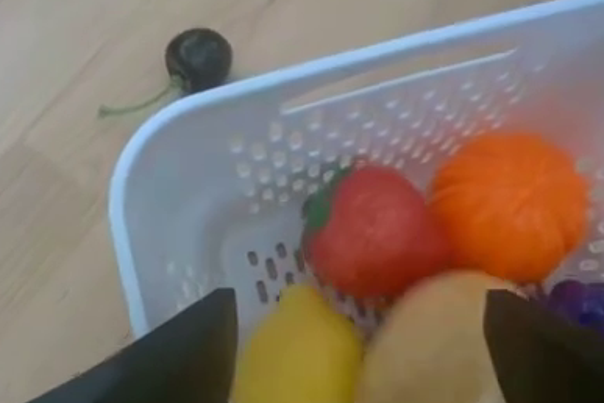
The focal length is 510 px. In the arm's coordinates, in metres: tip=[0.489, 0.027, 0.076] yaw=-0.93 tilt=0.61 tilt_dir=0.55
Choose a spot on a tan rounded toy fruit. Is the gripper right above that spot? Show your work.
Tan rounded toy fruit: pixel (433, 377)
Where the gripper would land: (328, 326)
Error right in the image ≈ 0.026 m
Error up in the image ≈ -0.013 m
Image right, in the arm's axes = (cos(yaw), sin(yaw)) = (cos(-0.93), sin(-0.93)) = (0.598, -0.802)
Image up, in the arm's axes = (-sin(yaw), cos(yaw)) = (0.802, 0.598)
Move = error right × image right + error up × image up = 0.026 × (0.598, -0.802) + (-0.013) × (0.802, 0.598) = (0.005, -0.029) m
Target = tip + move = (0.489, 0.027) + (0.005, -0.029) = (0.494, -0.002) m
Length of the move = √(0.005² + (-0.029)²) = 0.029 m
Lined up (within 0.02 m)? 0.029 ≥ 0.02, so no
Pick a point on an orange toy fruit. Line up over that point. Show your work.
Orange toy fruit: pixel (511, 203)
Where the gripper would land: (328, 326)
Error right in the image ≈ 0.059 m
Error up in the image ≈ 0.039 m
Image right, in the arm's axes = (cos(yaw), sin(yaw)) = (cos(-0.93), sin(-0.93)) = (0.598, -0.802)
Image up, in the arm's axes = (-sin(yaw), cos(yaw)) = (0.802, 0.598)
Move = error right × image right + error up × image up = 0.059 × (0.598, -0.802) + 0.039 × (0.802, 0.598) = (0.067, -0.024) m
Target = tip + move = (0.489, 0.027) + (0.067, -0.024) = (0.556, 0.003) m
Length of the move = √(0.067² + (-0.024)²) = 0.071 m
Lined up before the move (within 0.02 m)? 0.071 ≥ 0.02, so no
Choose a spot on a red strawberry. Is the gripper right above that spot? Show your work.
Red strawberry: pixel (375, 231)
Where the gripper would land: (328, 326)
Error right in the image ≈ 0.014 m
Error up in the image ≈ 0.028 m
Image right, in the arm's axes = (cos(yaw), sin(yaw)) = (cos(-0.93), sin(-0.93)) = (0.598, -0.802)
Image up, in the arm's axes = (-sin(yaw), cos(yaw)) = (0.802, 0.598)
Move = error right × image right + error up × image up = 0.014 × (0.598, -0.802) + 0.028 × (0.802, 0.598) = (0.031, 0.006) m
Target = tip + move = (0.489, 0.027) + (0.031, 0.006) = (0.520, 0.033) m
Length of the move = √(0.031² + 0.006²) = 0.032 m
Lined up (within 0.02 m)? 0.032 ≥ 0.02, so no
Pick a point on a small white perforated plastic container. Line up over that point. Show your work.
Small white perforated plastic container: pixel (355, 124)
Where the gripper would land: (328, 326)
Error right in the image ≈ 0.004 m
Error up in the image ≈ 0.053 m
Image right, in the arm's axes = (cos(yaw), sin(yaw)) = (cos(-0.93), sin(-0.93)) = (0.598, -0.802)
Image up, in the arm's axes = (-sin(yaw), cos(yaw)) = (0.802, 0.598)
Move = error right × image right + error up × image up = 0.004 × (0.598, -0.802) + 0.053 × (0.802, 0.598) = (0.045, 0.028) m
Target = tip + move = (0.489, 0.027) + (0.045, 0.028) = (0.534, 0.055) m
Length of the move = √(0.045² + 0.028²) = 0.053 m
Lined up before the move (within 0.02 m)? 0.053 ≥ 0.02, so no
